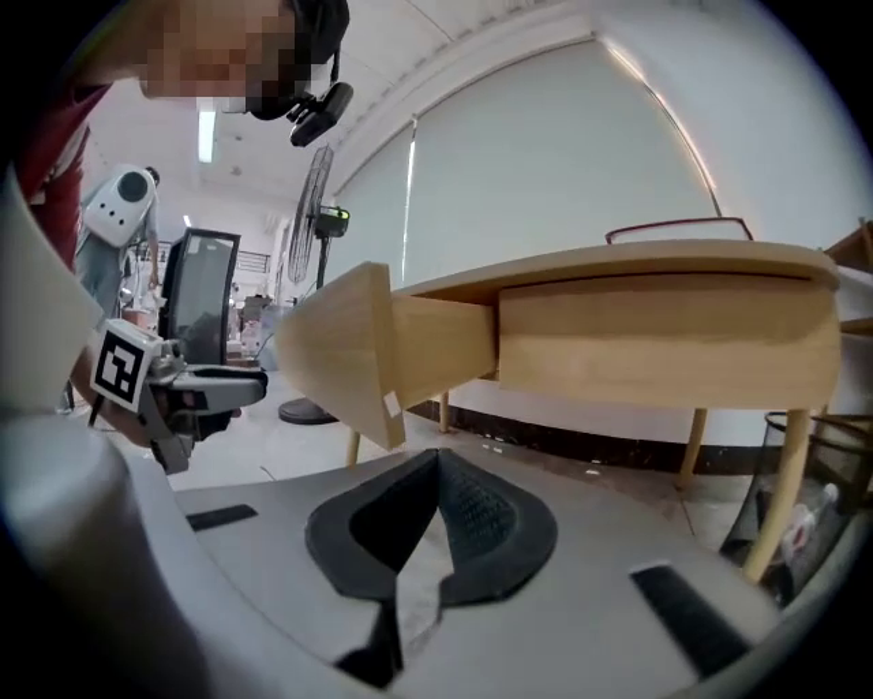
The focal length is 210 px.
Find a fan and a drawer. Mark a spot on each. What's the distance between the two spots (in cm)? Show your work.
Fan: at (319, 221), depth ≈ 90.3 cm
Drawer: at (364, 350), depth ≈ 12.3 cm
Gap across the image ≈ 87.7 cm
Depth gap = 90.3 - 12.3 = 78.0 cm
Total distance = √(gap across the image² + depth gap²) = √(87.7² + 78.0²) = 117.4 cm
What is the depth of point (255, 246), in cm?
562.6
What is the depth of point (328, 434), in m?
0.735
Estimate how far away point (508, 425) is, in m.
0.706
